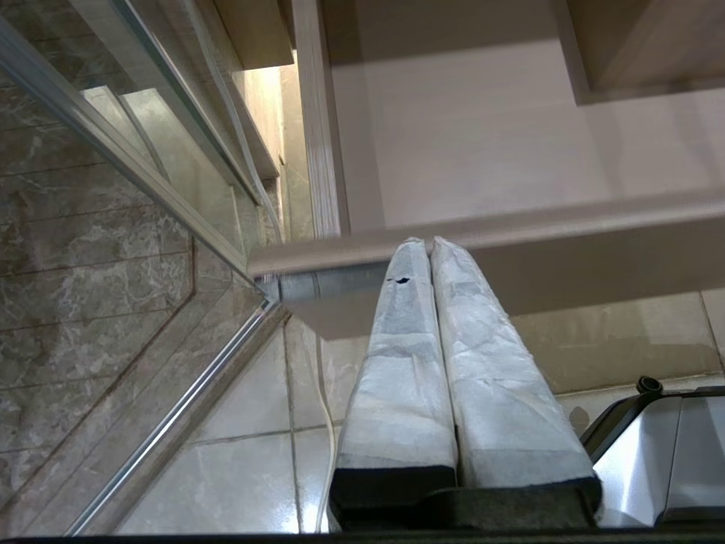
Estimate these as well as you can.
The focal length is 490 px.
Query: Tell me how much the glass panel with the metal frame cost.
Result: I can't tell what the glass panel cost from a photo.
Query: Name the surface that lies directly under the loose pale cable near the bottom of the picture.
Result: The light tiled floor.
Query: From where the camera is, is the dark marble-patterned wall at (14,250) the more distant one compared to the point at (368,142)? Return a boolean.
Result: true
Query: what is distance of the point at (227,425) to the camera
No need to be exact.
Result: roughly 602 mm
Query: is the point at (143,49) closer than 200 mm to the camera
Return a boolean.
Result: false
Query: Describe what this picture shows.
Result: Two gripper fingers wrapped in whitish material reach toward a pale wooden furniture piece above a light tiled floor, with a metal-framed glass panel and dark marble-patterned tiles on the left.
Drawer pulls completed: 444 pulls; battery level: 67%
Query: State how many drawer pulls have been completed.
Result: 444 pulls
